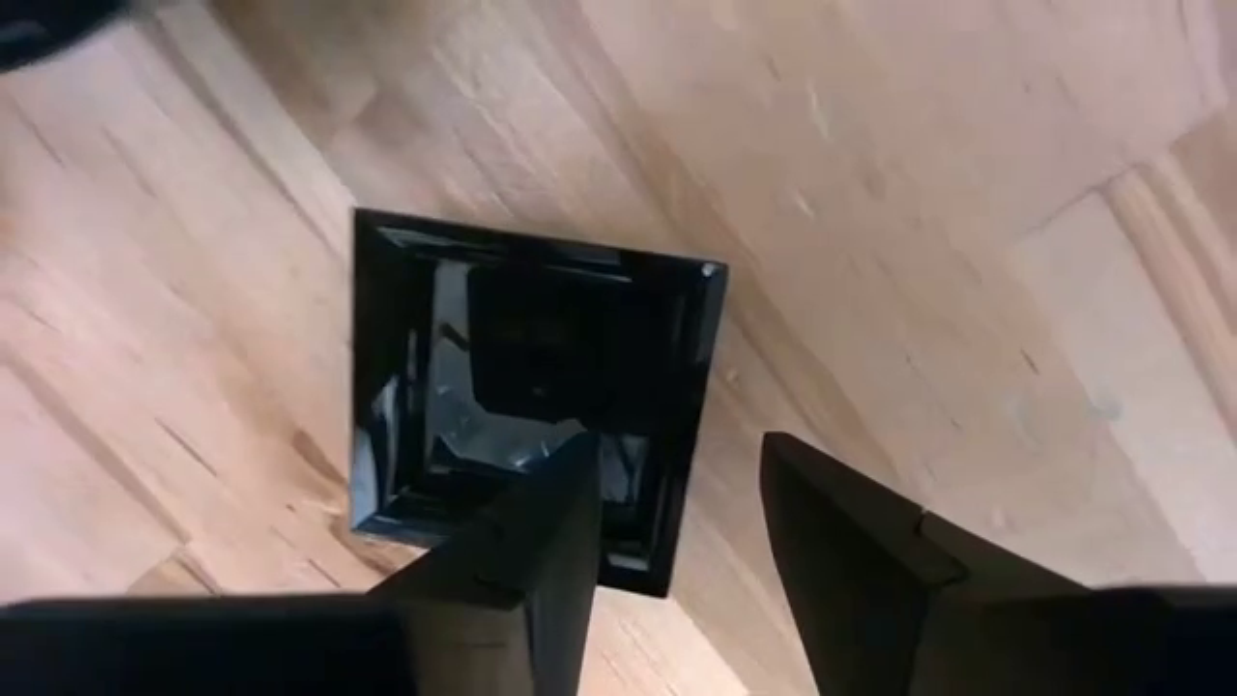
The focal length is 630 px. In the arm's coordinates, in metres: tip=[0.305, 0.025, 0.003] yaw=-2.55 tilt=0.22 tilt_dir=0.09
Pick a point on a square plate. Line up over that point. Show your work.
Square plate: at (507, 368)
Where the gripper would land: (698, 437)
Gap right in the image ≈ -0.035 m
Gap up in the image ≈ 0.012 m
Image right, in the arm's axes = (cos(yaw), sin(yaw)) = (cos(-2.55), sin(-2.55)) = (-0.830, -0.558)
Image up, in the arm's axes = (-sin(yaw), cos(yaw)) = (0.558, -0.830)
Move = gap right × image right + gap up × image up = -0.035 × (-0.830, -0.558) + 0.012 × (0.558, -0.830) = (0.036, 0.010) m
New position = tip + move = (0.305, 0.025) + (0.036, 0.010) = (0.341, 0.035) m
Length of the move = √(0.036² + 0.010²) = 0.037 m
Lined up before moving (within 0.02 m)? 0.037 ≥ 0.02, so no
